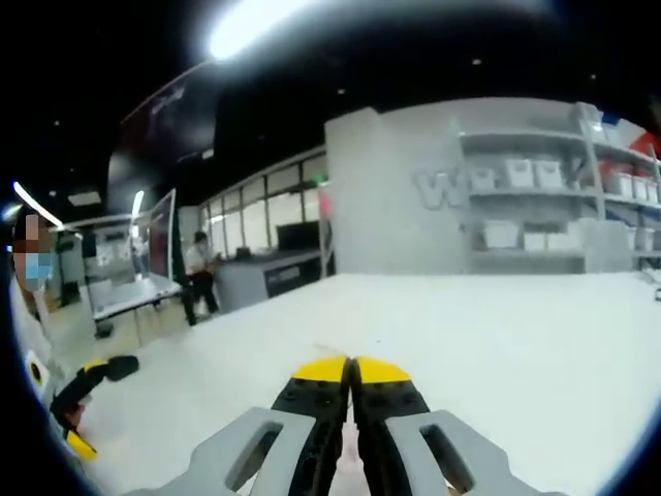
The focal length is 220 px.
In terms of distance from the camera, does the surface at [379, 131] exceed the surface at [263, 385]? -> Yes.
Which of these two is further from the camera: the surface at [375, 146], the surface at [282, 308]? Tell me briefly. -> The surface at [375, 146] is farther.
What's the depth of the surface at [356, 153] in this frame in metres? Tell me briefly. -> I'd say 2.67 meters.
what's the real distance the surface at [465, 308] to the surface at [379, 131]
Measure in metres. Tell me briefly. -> Approximately 2.66 meters.
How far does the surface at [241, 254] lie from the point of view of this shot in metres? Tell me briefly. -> Around 2.46 meters.
